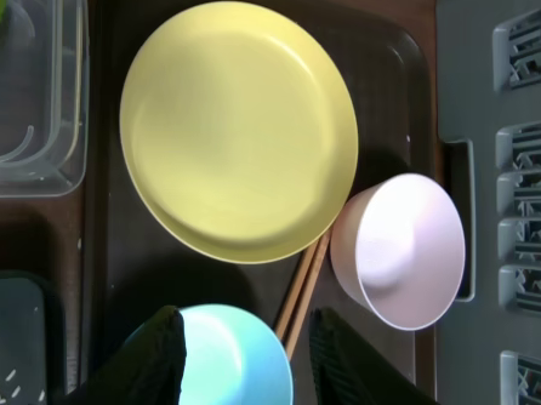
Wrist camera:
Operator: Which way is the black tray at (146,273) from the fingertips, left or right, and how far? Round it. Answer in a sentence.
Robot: The lateral move that lines the hand up with the black tray at (146,273) is 6 centimetres to the left.
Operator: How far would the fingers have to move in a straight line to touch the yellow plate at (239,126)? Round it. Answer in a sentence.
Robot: Right now, the yellow plate at (239,126) is 21 centimetres from the gripper tips.
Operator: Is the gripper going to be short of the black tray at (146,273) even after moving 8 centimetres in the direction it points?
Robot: yes
